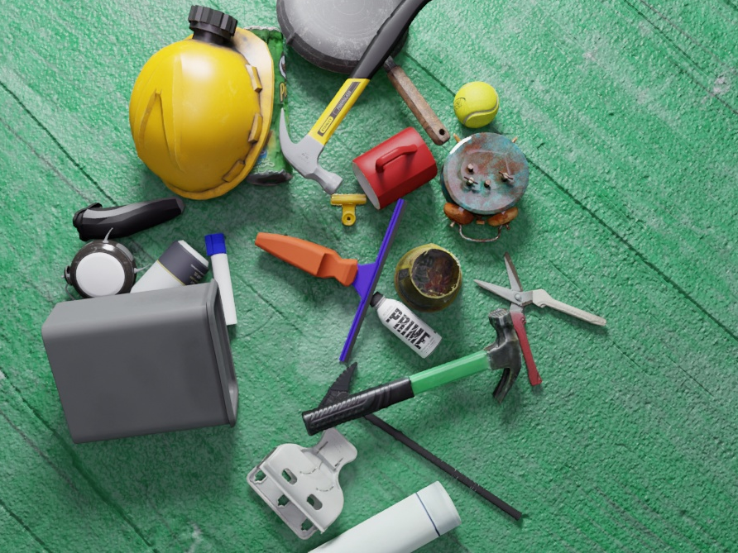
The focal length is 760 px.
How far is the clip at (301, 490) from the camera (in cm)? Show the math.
Opposite edges: (276, 514), (351, 442)
Physical span across the view ~ 14.3 cm
Span in the image = sqrt((351 - 276)**2 + (514 - 442)**2) = 104 px
Depth = focal length * physical span / span in the image = 760 * 14.3 / 104 = 104.5 cm
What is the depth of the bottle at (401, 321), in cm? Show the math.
Opposite edges: (372, 296), (434, 349)
Physical span across the view ~ 11.7 cm
Span in the image = sqrt((434 - 372)**2 + (349 - 296)**2) = 82 px
Depth = focal length * physical span / span in the image = 760 * 11.7 / 82 = 108.4 cm
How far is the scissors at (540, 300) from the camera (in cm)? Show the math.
Opposite edges: (475, 279), (605, 324)
Physical span across the view ~ 20.1 cm
Span in the image = sqrt((605 - 475)**2 + (324 - 279)**2) = 138 px
Depth = focal length * physical span / span in the image = 760 * 20.1 / 138 = 110.7 cm
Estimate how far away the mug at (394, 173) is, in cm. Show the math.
Opposite edges: (361, 187), (428, 147)
Physical span across the view ~ 11.0 cm
Span in the image = sqrt((428 - 361)**2 + (187 - 147)**2) = 78 px
Depth = focal length * physical span / span in the image = 760 * 11.0 / 78 = 107.2 cm
